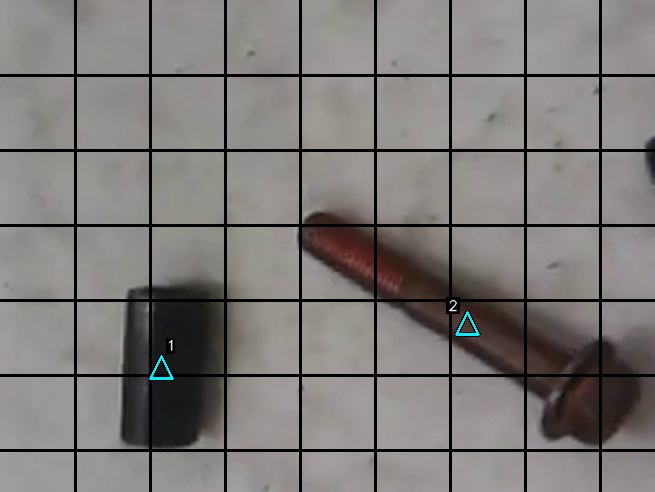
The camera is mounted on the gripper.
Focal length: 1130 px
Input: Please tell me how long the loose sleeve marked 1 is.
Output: Around 3.6 cm
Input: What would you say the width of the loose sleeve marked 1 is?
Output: Around 1.9 cm
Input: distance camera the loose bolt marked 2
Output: Around 21.4 cm
